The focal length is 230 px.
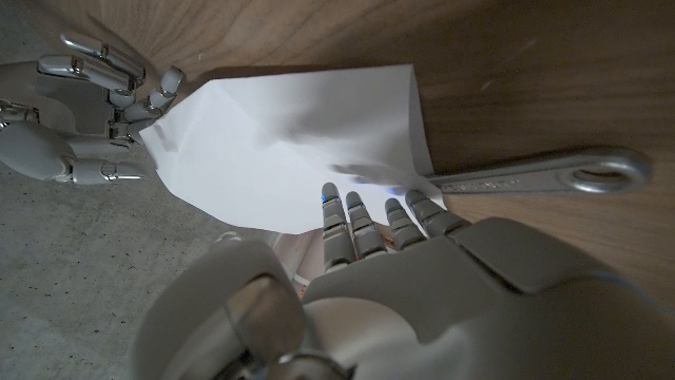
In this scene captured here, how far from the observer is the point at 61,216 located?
0.571 metres

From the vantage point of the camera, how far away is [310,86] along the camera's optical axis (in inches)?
5.04

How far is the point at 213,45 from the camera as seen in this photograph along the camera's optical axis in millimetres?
153

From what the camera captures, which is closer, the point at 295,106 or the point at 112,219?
the point at 295,106

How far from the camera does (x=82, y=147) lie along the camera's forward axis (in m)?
0.245

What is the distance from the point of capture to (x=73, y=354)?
63.8cm

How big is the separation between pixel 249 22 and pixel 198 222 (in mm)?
802

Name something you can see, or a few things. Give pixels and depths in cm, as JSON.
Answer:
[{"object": "silver combination wrench", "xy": [548, 175], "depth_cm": 10.0}]

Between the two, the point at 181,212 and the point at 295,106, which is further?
the point at 181,212

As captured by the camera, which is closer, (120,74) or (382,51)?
(382,51)

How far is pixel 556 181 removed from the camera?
0.329 feet

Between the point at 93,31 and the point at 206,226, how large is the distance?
0.631m

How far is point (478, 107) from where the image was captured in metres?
0.093

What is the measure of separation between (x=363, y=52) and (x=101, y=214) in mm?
819

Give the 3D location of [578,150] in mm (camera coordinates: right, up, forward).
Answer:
(91, 15, 87)

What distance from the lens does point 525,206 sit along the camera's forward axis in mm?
142

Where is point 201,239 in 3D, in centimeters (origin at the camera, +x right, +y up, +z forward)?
(-44.7, -13.7, 80.3)

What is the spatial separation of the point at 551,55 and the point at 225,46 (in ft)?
0.524
